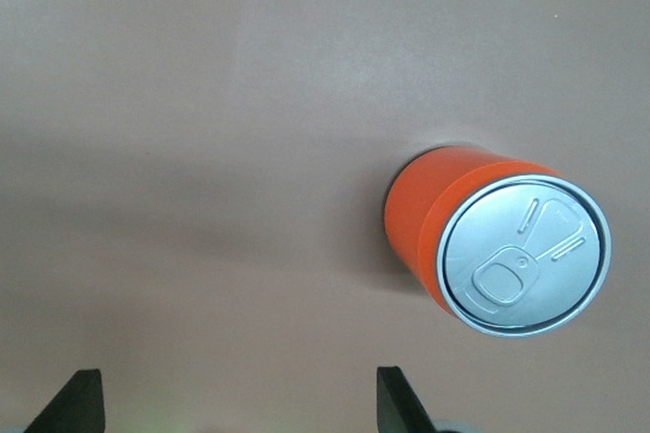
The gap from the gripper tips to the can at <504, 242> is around 14 inches.
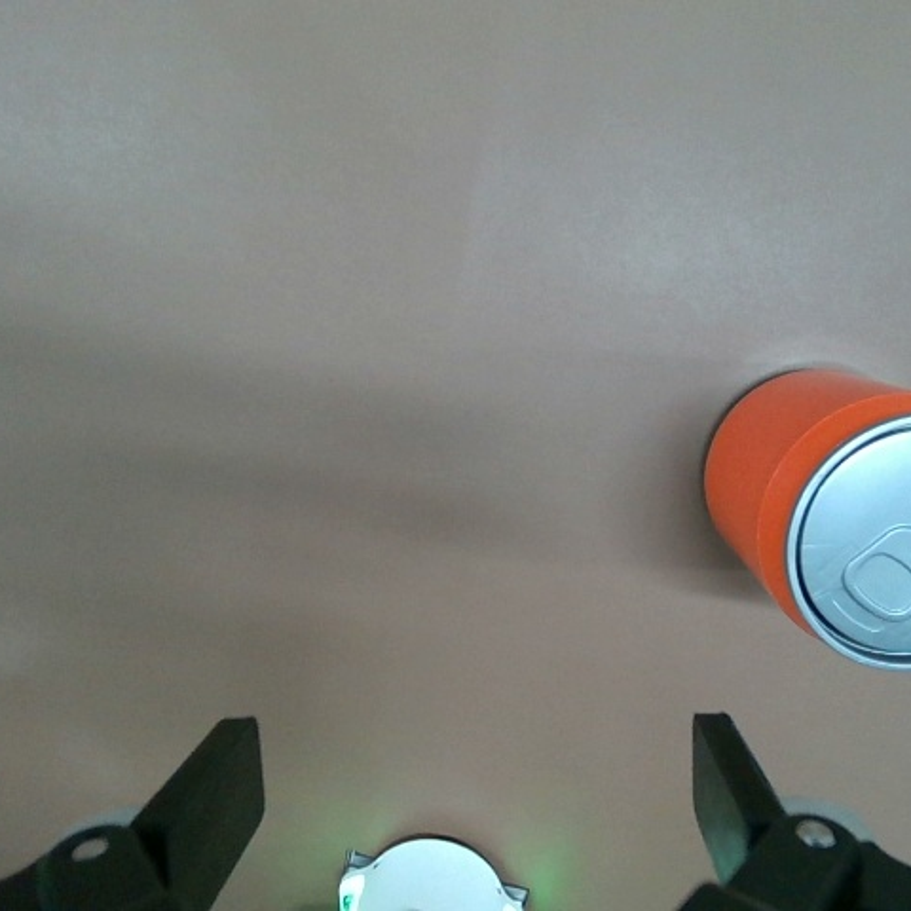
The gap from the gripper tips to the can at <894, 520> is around 15 inches.
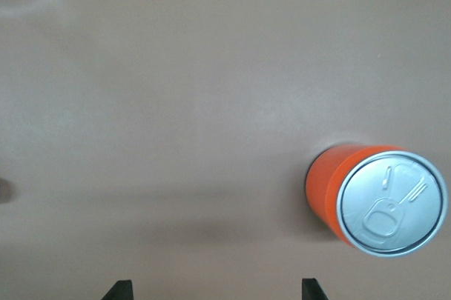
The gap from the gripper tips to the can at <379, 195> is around 14 inches.
